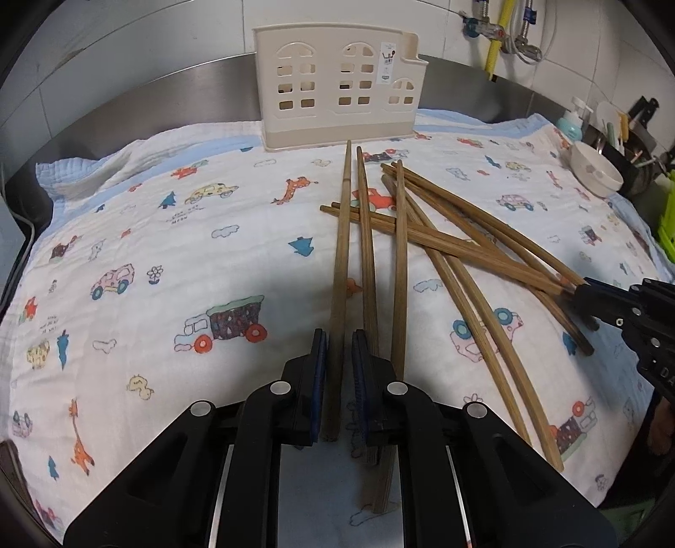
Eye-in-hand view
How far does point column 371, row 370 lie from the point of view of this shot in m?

0.091

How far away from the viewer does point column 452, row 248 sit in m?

0.159

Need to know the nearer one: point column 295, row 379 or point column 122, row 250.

point column 295, row 379

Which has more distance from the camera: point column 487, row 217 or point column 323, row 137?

point column 323, row 137

